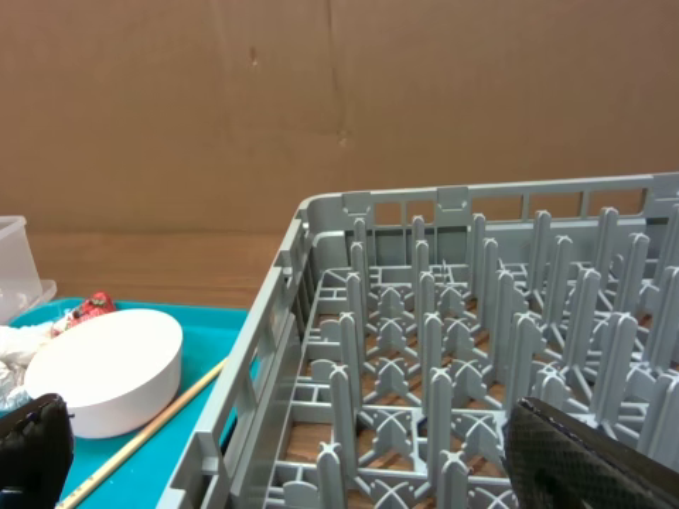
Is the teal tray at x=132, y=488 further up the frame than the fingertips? no
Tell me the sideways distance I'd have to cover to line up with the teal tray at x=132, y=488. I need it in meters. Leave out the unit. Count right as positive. -0.103
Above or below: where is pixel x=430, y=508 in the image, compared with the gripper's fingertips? below
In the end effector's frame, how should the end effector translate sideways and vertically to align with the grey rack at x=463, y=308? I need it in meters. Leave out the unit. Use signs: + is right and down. [0.154, 0.143]
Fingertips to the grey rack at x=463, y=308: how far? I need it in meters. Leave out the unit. 0.350
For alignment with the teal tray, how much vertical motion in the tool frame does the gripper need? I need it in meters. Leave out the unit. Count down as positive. 0.194
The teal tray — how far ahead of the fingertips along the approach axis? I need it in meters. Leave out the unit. 0.135
